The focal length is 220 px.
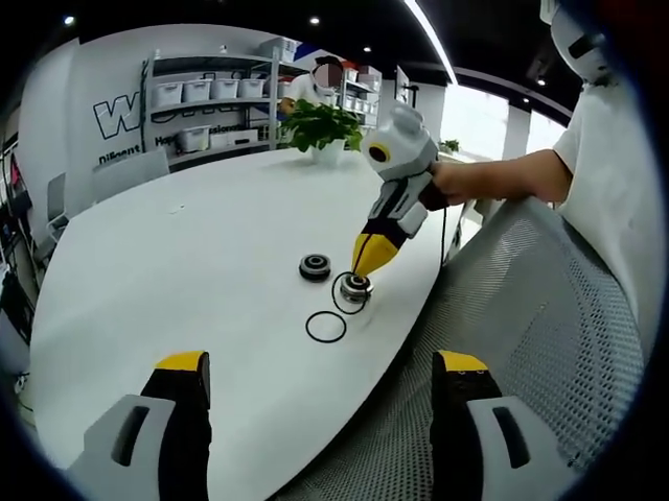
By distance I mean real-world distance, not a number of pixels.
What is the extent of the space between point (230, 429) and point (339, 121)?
0.961 meters

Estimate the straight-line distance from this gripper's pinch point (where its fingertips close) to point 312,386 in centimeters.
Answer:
8.9

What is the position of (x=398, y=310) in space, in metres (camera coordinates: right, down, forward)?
(0.085, 0.071, 0.262)

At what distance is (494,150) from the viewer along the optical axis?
3810 millimetres

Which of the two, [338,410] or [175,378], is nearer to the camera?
[175,378]

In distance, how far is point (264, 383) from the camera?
173 mm

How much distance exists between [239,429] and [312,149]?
0.982 metres

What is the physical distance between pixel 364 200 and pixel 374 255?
1.276 feet

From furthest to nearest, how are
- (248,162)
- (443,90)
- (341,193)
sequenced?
(443,90) > (248,162) > (341,193)

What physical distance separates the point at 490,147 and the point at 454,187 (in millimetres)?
5747

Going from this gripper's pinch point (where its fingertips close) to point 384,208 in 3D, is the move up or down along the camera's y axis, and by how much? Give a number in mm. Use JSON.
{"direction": "up", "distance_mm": 113}

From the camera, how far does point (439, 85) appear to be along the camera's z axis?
3.875 metres

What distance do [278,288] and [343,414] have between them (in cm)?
17.7

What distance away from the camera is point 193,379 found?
7.1 cm

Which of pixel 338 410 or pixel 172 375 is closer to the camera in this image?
pixel 172 375

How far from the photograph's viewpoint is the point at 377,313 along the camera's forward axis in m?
0.257

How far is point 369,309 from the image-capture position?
0.860 feet

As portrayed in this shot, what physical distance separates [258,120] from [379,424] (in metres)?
3.256

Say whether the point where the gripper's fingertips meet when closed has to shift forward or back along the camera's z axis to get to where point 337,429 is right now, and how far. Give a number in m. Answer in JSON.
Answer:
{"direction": "forward", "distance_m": 0.026}

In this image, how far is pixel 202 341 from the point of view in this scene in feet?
0.650

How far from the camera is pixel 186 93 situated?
4.415 feet

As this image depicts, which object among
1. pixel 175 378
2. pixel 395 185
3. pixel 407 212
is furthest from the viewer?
pixel 395 185

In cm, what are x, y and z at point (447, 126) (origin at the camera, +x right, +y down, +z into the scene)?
(291.8, -318.7, 428.8)

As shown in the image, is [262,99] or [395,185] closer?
[395,185]

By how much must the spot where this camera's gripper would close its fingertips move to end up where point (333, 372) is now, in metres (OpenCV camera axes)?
(-0.001, 0.054, 0.075)

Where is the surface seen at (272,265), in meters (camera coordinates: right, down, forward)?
(-0.087, 0.017, 0.320)

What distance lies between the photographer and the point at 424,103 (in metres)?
4.346
